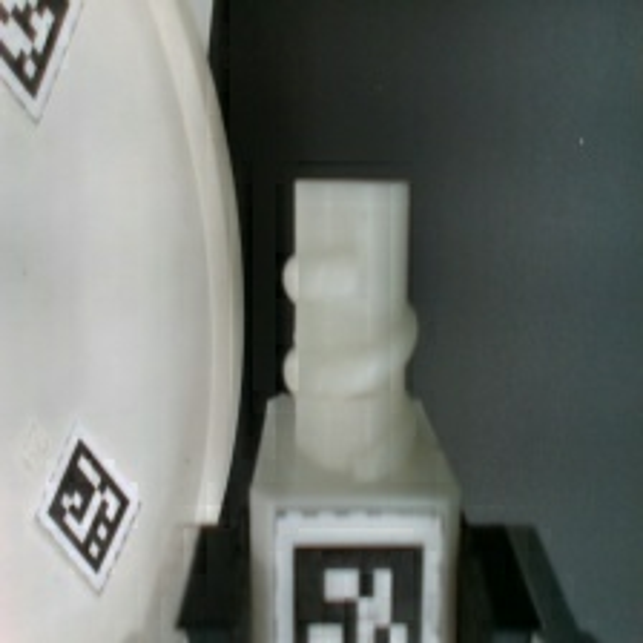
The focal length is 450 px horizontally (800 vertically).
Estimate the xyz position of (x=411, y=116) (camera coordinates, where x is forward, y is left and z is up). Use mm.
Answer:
(143, -27, 35)

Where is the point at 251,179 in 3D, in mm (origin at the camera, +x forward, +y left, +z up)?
(144, 24, 24)

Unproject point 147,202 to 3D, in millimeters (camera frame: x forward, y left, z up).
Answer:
(136, 53, 19)

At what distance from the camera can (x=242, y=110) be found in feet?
0.463

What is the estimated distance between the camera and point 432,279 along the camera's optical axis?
5.89 inches

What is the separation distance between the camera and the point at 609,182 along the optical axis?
0.483ft

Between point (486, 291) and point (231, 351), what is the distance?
0.084 m

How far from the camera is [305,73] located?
140 mm

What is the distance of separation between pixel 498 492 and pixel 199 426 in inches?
4.07

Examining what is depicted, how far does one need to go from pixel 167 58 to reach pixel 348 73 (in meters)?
0.053

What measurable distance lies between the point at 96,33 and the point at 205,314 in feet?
0.180

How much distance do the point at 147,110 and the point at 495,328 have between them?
0.116 m

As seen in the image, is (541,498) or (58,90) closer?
(58,90)

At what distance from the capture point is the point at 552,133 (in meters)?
0.145

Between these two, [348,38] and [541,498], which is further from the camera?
[541,498]

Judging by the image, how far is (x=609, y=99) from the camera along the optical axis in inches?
5.66

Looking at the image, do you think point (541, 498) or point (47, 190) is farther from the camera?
point (541, 498)

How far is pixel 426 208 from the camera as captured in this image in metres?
0.147

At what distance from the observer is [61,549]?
5.99 inches

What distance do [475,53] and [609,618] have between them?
0.127 metres

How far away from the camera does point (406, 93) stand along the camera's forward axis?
14.2cm
